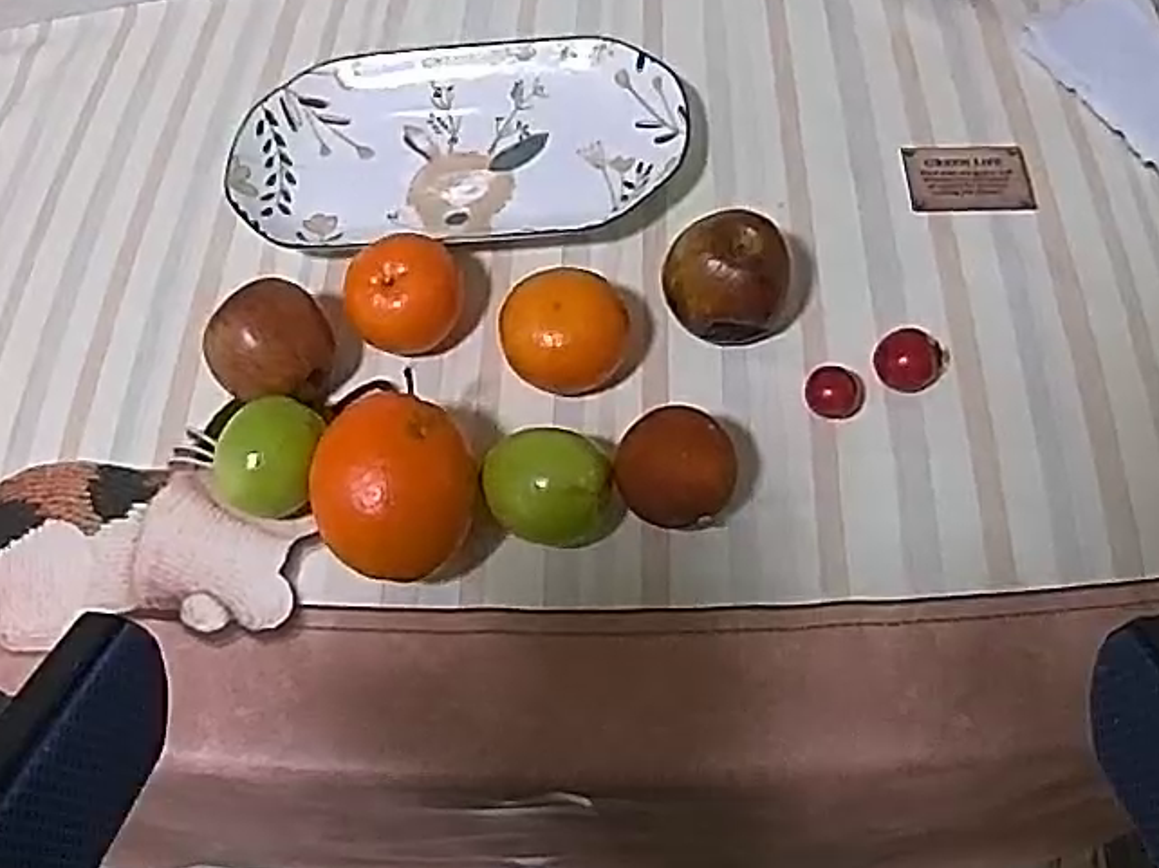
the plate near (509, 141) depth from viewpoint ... 65 cm
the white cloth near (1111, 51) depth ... 65 cm
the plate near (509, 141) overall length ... 28 cm
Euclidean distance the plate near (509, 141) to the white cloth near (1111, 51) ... 38 cm
